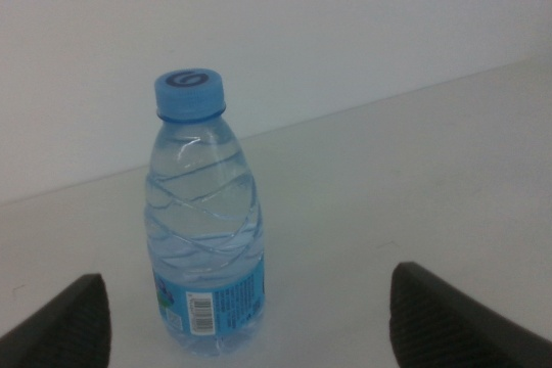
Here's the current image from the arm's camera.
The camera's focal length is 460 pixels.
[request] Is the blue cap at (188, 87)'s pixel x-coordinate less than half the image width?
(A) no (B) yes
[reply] (B)
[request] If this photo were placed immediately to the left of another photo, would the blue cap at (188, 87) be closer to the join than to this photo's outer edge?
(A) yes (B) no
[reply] (B)
